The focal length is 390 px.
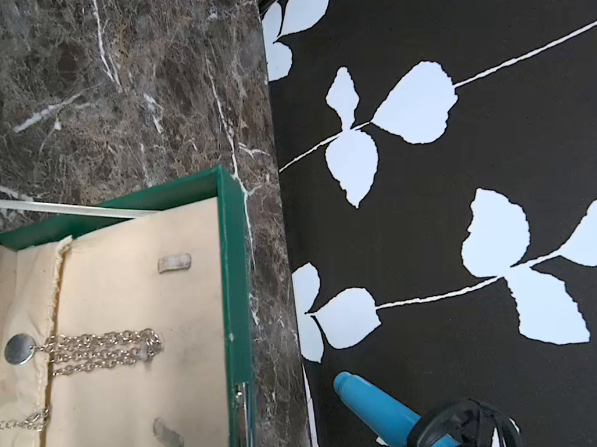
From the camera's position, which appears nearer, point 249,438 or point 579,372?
point 249,438

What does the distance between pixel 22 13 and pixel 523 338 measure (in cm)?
56.7

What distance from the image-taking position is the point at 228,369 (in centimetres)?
16.2

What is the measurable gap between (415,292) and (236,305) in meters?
0.356

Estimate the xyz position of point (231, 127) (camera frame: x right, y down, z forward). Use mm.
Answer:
(-99, -124, 563)

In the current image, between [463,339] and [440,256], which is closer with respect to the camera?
[463,339]

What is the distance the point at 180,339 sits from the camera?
18.0 centimetres

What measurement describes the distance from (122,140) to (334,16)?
0.386m

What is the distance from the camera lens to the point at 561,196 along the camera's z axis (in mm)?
445

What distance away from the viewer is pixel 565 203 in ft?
1.451

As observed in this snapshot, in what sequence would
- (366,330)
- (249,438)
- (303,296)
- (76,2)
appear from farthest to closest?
(303,296), (366,330), (76,2), (249,438)

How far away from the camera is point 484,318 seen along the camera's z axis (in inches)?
17.78

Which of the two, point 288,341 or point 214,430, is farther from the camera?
point 288,341

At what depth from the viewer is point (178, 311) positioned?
185 mm

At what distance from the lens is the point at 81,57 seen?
1.272ft

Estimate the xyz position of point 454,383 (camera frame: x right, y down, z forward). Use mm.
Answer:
(163, 164, 453)

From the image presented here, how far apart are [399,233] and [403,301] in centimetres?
7.8

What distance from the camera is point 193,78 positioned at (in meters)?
0.528

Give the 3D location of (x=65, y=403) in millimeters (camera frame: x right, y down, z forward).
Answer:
(-132, 96, 191)

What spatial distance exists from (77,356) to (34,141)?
0.711 feet

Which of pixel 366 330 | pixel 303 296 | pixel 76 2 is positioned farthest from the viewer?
pixel 303 296

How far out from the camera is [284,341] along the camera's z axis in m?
0.524

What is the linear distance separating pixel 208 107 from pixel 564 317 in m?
0.448
